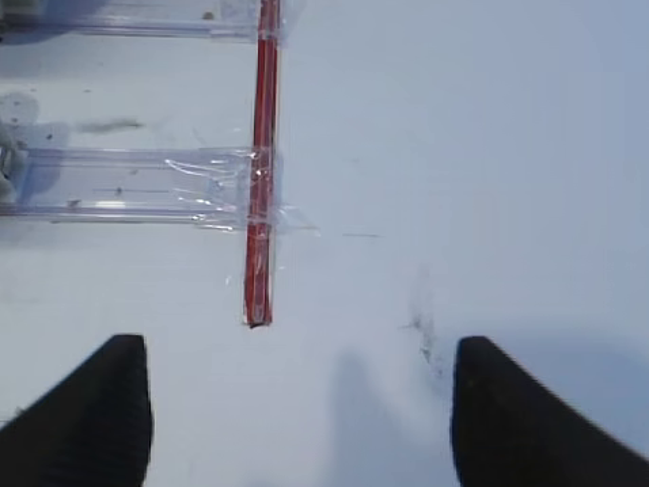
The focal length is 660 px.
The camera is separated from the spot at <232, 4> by 35.1 centimetres.
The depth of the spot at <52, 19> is 34.0 centimetres.
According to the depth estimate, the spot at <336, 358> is 27.8 centimetres from the camera.
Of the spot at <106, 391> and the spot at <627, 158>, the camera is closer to the spot at <106, 391>.
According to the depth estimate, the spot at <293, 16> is 35.0 centimetres from the camera.
